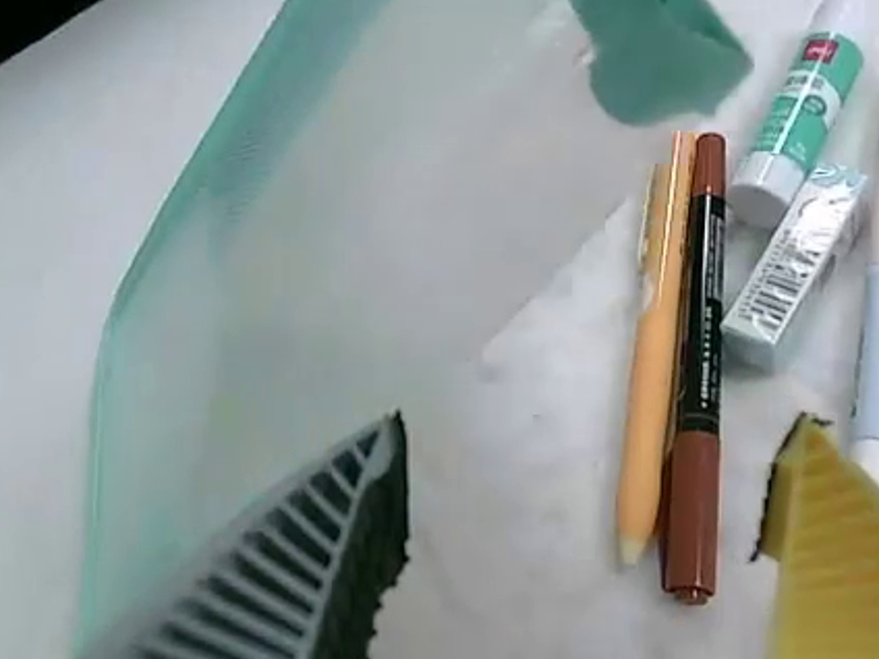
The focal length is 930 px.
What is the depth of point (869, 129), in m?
0.287
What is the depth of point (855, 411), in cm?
23.2
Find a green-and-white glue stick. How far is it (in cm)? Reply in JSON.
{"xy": [778, 162], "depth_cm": 27.1}
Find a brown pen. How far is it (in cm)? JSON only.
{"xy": [695, 452], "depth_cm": 22.7}
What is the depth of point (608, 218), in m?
0.298
